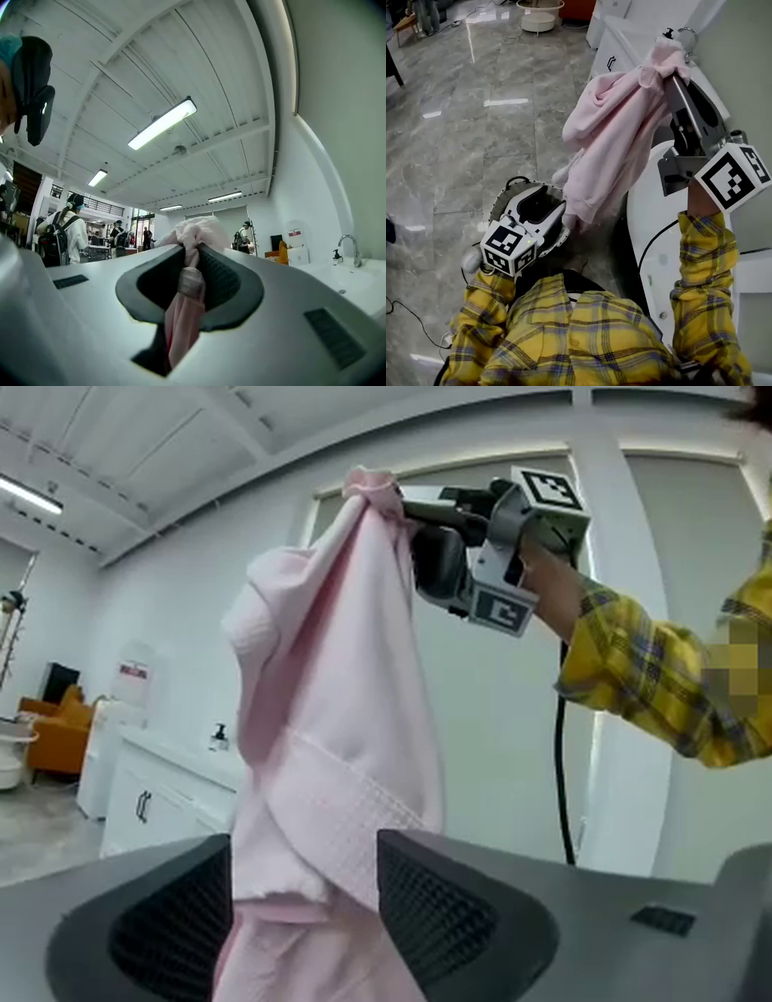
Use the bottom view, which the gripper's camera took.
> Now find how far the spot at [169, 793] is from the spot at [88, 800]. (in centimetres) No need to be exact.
143 centimetres.
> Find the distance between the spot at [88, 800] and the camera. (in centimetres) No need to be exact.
143 centimetres.
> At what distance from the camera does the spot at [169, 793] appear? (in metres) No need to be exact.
0.87 metres.
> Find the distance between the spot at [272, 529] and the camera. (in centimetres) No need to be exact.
176 centimetres.
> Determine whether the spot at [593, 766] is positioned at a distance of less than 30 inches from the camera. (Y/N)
N.
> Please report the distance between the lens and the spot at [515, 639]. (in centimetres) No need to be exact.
126 centimetres.
